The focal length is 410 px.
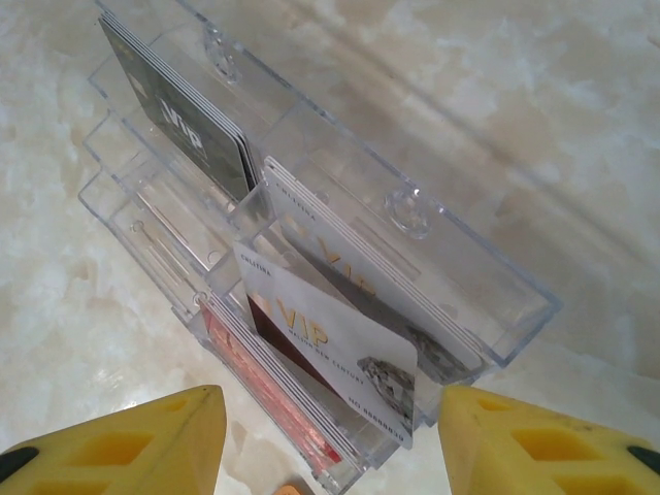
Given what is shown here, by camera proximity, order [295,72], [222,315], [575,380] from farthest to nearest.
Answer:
[295,72] → [575,380] → [222,315]

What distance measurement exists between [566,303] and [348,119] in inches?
6.02

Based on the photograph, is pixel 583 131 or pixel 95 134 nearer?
pixel 583 131

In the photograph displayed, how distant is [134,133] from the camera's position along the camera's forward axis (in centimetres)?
25.9

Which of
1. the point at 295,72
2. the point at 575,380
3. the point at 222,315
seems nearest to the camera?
the point at 222,315

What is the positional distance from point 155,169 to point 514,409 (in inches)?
9.39

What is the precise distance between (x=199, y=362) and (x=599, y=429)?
0.187 m

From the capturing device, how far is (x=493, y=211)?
21.2 centimetres

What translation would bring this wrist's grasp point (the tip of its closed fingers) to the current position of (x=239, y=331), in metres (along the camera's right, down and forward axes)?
(-0.036, -0.004, 0.065)

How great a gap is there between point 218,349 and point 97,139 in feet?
0.546

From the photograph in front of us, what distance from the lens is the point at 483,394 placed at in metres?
0.083

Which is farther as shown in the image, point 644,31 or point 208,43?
point 208,43

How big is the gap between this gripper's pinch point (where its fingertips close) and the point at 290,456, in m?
0.121

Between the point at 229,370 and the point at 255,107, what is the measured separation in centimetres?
15.6

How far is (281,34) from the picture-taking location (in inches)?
10.34

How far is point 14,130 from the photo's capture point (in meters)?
0.274

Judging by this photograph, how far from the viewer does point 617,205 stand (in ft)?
0.668

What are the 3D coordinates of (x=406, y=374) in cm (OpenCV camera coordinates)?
(2.2, 3.5, 11.6)

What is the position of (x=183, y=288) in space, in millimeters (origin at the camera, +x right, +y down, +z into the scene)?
(-82, 20, 226)

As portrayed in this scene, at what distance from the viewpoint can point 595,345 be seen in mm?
188

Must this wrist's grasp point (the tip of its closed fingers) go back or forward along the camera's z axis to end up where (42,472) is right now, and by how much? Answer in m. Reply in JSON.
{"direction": "back", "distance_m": 0.035}

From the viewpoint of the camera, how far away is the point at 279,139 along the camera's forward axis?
24.2 cm

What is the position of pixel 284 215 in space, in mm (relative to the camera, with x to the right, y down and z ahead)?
(-16, -13, 145)

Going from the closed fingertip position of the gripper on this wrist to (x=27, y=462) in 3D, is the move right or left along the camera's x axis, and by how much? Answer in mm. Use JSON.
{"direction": "left", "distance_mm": 47}

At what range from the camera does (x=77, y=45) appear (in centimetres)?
28.6

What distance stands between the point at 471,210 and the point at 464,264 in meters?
0.030
